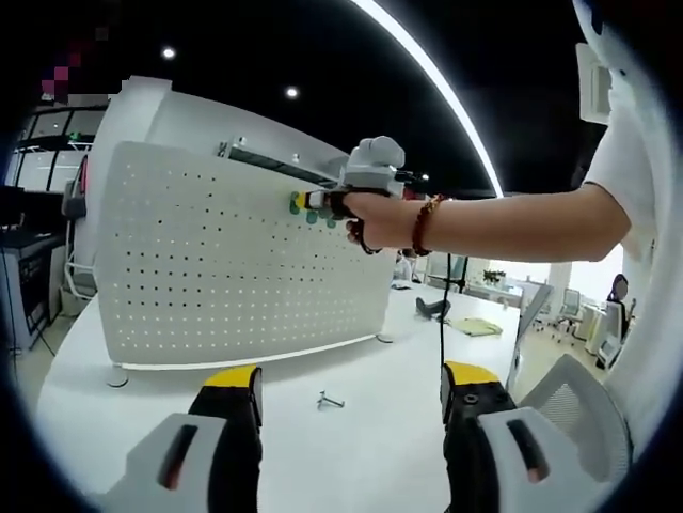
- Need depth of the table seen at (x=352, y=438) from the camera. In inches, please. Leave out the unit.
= 9.8
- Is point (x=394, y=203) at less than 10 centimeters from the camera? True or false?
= false
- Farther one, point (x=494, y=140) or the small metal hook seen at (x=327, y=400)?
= point (x=494, y=140)
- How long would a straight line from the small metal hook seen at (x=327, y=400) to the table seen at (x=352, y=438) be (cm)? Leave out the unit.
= 8.8
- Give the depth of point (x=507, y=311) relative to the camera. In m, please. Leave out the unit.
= 1.335
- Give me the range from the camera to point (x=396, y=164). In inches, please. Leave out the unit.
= 10.5
